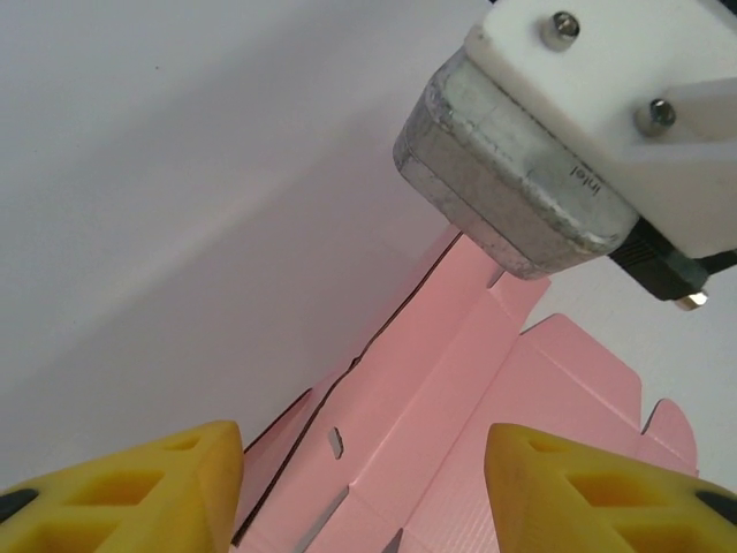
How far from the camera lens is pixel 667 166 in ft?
0.244

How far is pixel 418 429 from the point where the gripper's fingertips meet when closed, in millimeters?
177

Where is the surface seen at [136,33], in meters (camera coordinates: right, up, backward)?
(-0.171, 0.182, -0.335)

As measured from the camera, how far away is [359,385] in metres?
0.267

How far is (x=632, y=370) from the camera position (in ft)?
1.003

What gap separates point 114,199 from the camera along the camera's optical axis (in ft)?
0.923

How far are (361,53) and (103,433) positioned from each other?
333 mm

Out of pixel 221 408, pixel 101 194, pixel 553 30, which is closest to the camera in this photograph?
pixel 553 30

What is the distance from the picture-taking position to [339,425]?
25.5cm

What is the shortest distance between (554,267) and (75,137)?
0.316 metres

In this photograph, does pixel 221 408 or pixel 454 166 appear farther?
pixel 221 408

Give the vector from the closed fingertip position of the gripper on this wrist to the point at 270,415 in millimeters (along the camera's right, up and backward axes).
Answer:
(-55, -43, -159)

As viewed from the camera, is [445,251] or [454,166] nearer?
[454,166]

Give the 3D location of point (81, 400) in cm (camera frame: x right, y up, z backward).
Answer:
(-14.9, -6.5, -23.5)

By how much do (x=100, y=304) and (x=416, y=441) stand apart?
196 mm

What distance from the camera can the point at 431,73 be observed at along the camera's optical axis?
386mm

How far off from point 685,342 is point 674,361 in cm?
2.0

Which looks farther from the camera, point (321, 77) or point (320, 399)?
point (321, 77)

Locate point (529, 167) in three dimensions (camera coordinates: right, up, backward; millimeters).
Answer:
(29, 19, -80)

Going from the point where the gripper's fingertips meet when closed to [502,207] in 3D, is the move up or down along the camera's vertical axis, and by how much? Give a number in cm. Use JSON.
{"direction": "up", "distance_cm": 4.8}

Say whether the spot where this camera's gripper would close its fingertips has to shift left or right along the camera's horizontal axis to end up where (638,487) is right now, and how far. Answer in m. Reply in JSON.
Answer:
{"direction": "right", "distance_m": 0.039}

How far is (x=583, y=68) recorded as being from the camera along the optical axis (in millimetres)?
78

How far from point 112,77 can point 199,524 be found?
341 millimetres

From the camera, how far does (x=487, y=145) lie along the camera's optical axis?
80mm

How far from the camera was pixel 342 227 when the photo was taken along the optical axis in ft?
1.014

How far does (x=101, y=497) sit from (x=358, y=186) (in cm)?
27.8

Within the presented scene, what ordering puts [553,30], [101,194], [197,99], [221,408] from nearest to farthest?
[553,30] < [221,408] < [101,194] < [197,99]
